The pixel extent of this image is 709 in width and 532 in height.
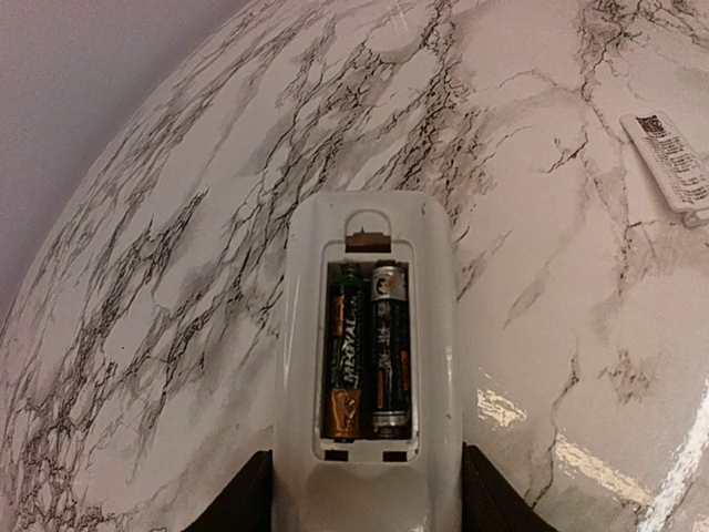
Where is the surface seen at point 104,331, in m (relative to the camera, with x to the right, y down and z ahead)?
(-0.171, 0.039, 0.208)

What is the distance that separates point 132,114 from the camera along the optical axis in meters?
0.415

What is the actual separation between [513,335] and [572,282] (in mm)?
27

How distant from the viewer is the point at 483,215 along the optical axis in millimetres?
133

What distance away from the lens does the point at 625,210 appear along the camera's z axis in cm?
10.9

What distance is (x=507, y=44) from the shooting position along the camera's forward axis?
17.2 centimetres

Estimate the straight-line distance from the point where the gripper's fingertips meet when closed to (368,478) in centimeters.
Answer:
1.8

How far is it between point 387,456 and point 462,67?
18.9cm

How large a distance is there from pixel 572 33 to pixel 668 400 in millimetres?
192

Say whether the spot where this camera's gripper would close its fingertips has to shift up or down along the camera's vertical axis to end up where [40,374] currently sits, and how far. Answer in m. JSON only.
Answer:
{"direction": "down", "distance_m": 0.034}

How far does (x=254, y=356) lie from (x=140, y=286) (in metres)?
0.117

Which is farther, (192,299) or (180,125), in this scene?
(180,125)

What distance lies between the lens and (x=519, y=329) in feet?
0.361

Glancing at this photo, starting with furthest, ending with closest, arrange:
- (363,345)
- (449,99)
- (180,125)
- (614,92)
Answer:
(180,125), (449,99), (614,92), (363,345)

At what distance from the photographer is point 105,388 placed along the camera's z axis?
18.4 cm

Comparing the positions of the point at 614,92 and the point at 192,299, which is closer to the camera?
the point at 614,92

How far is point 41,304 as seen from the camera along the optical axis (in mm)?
292

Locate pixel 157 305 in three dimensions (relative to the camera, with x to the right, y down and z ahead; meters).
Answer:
(-0.116, 0.018, 0.192)

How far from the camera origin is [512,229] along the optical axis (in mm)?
126

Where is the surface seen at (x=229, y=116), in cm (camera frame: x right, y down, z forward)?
(-10.0, -12.0, 25.7)

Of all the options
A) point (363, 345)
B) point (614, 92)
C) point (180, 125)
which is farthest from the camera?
point (180, 125)

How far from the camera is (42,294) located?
30.1 centimetres

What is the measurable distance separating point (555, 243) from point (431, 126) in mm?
83

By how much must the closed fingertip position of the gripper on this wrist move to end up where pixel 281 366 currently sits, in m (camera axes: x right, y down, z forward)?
(-0.022, -0.029, 0.001)

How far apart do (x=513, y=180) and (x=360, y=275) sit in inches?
3.01

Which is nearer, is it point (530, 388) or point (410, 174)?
point (530, 388)

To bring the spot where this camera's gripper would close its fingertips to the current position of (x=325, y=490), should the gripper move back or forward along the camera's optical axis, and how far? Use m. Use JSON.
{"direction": "back", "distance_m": 0.017}
